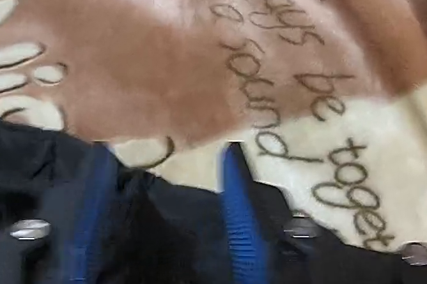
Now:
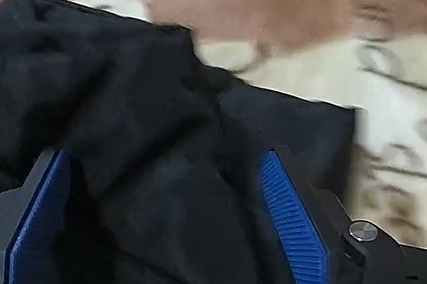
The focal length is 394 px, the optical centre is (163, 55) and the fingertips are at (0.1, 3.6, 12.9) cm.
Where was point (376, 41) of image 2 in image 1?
[268, 128]
